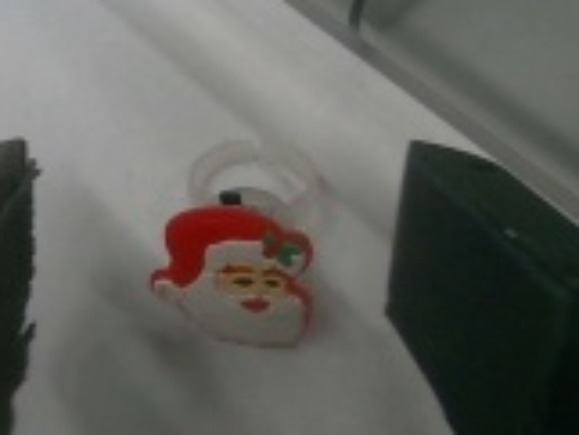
sensor-to-point at (134, 1) distance (cm)	14.4
the point at (480, 88) to the point at (483, 300) straight line (cm)	5.2
depth reading for the point at (537, 134) (cm)	12.5
the point at (483, 300)-the point at (307, 98) closer to camera	point at (483, 300)
the point at (480, 88) depth from viewpoint (cm)	12.5
